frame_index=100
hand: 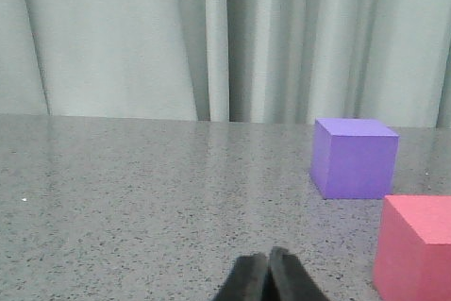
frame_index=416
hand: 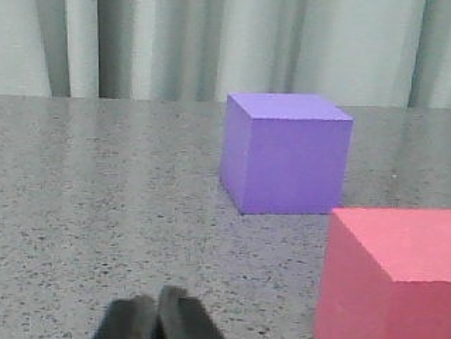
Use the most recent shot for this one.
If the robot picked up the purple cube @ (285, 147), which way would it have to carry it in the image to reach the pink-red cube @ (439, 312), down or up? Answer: down
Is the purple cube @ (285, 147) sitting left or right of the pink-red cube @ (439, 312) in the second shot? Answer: left
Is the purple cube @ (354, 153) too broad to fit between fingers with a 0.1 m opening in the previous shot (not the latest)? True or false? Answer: false
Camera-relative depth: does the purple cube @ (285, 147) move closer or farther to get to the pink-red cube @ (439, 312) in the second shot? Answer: closer
